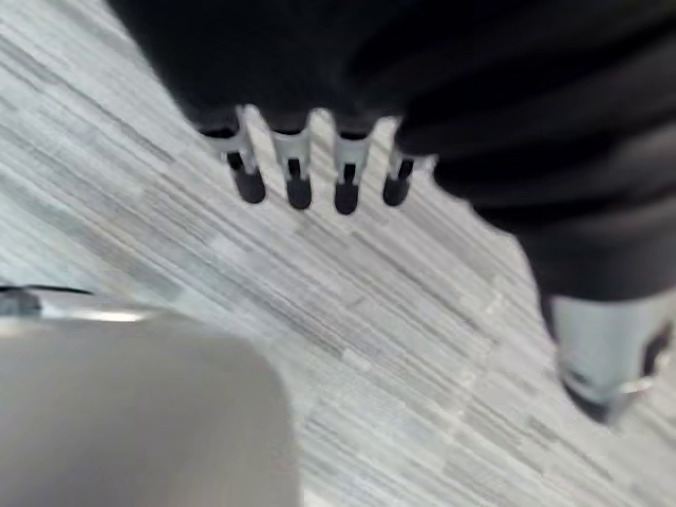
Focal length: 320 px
Work out how far the spot at (365, 175) is from the camera's viewpoint.
0.70m
Say the depth of the spot at (616, 216).
0.10m
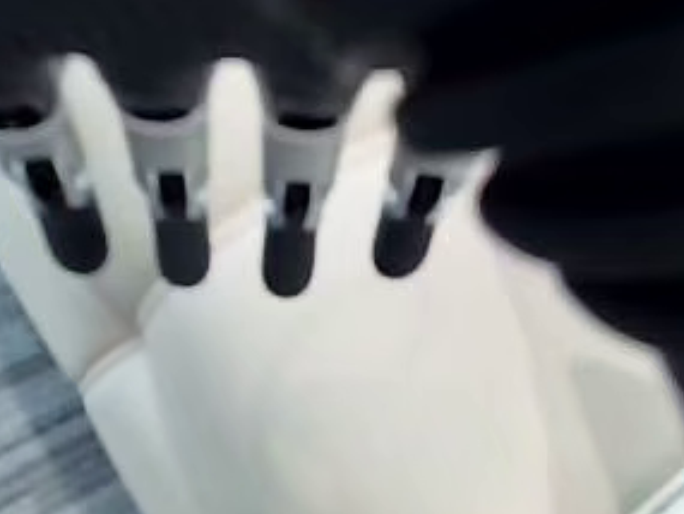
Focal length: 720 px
Work out how far the spot at (538, 157) is from the camera's viewpoint.
0.08m
Say the depth of the spot at (193, 42).
0.09m
